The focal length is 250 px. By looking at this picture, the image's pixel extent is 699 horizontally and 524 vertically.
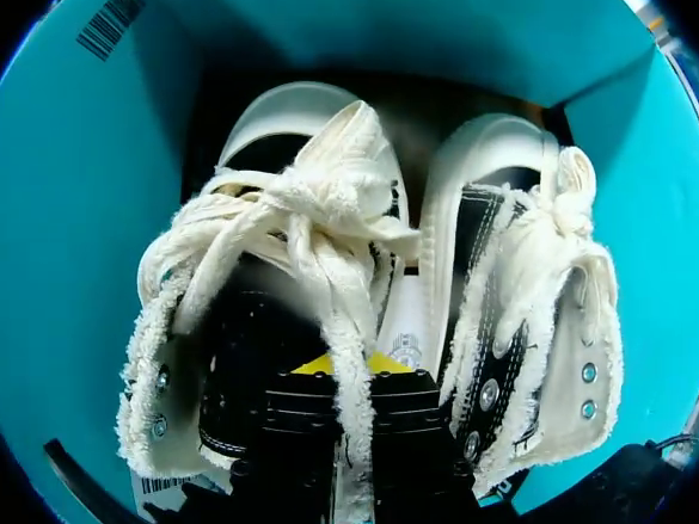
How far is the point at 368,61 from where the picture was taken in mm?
127

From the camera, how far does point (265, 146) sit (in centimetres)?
8.6

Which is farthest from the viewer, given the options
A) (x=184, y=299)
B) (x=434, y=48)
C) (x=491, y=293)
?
(x=434, y=48)

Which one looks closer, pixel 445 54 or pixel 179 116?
pixel 179 116

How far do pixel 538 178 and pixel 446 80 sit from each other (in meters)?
0.108

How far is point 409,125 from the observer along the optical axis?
0.145m

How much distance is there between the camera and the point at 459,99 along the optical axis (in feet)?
0.471

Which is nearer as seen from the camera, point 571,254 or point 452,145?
point 571,254

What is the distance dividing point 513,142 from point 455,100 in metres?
0.079

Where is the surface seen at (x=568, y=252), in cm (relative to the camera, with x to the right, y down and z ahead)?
(7.7, -0.3, 6.4)

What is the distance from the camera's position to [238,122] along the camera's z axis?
0.094 m

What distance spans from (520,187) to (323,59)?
140 millimetres

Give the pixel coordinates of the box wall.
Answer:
[67,177]

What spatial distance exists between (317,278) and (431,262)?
0.079 metres

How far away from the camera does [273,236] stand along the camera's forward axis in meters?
0.066

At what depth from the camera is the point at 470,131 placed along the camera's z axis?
106 mm

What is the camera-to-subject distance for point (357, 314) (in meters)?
0.064

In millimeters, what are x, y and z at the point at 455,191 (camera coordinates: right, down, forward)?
(48, -32, 104)
